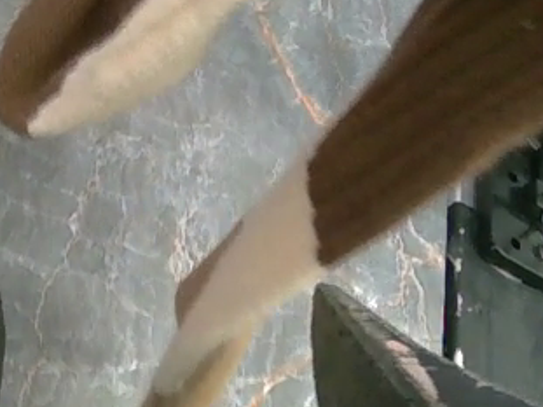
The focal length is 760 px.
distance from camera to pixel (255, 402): 25.9 cm
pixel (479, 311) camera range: 34.4 cm
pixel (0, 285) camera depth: 22.4 cm
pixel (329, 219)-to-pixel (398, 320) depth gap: 19.8 cm
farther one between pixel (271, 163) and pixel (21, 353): Pixel (271, 163)
